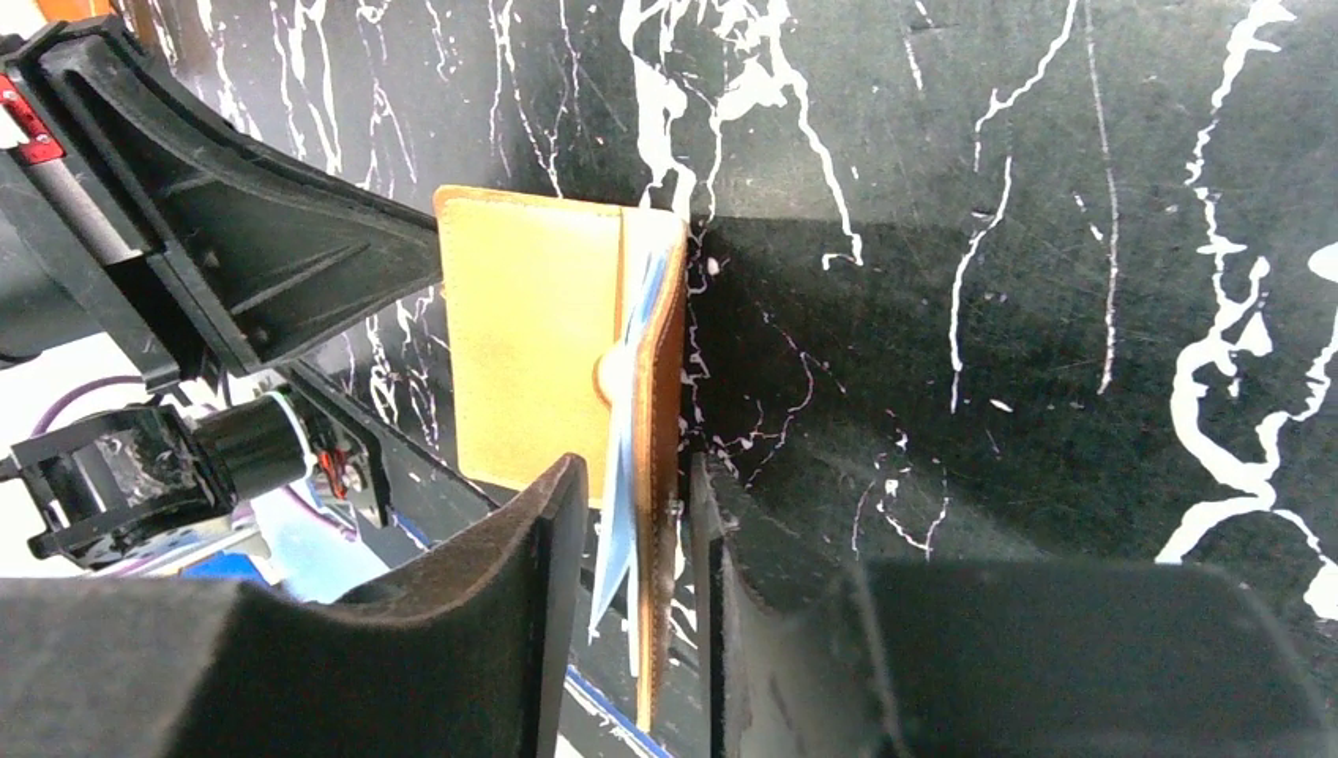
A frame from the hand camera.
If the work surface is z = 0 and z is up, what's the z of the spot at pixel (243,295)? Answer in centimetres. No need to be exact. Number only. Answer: 8
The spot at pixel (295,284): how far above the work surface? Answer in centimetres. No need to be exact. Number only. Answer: 6
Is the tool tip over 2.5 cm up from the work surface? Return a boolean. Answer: True
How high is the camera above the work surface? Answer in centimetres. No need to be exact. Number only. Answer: 14
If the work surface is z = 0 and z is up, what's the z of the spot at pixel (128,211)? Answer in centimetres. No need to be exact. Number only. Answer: 10
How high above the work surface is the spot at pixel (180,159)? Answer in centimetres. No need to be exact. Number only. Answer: 8
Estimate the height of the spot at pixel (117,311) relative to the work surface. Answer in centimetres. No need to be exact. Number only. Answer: 11
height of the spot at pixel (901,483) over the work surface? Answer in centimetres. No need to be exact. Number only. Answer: 0
